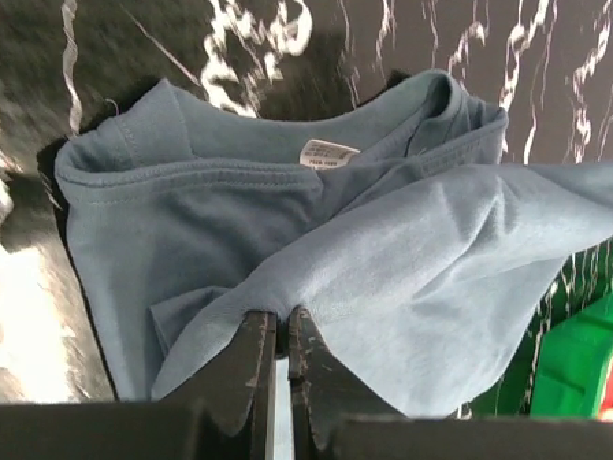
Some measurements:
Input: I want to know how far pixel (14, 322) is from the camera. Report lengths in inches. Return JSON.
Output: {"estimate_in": 7.2}
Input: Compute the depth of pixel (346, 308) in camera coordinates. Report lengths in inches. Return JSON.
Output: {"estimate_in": 6.4}
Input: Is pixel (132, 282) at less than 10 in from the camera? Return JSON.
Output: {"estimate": true}
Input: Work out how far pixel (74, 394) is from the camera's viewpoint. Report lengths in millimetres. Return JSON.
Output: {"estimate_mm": 205}
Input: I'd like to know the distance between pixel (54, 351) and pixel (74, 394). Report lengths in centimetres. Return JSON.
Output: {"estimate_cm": 2.2}
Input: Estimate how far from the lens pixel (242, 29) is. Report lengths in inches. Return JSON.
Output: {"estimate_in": 8.6}
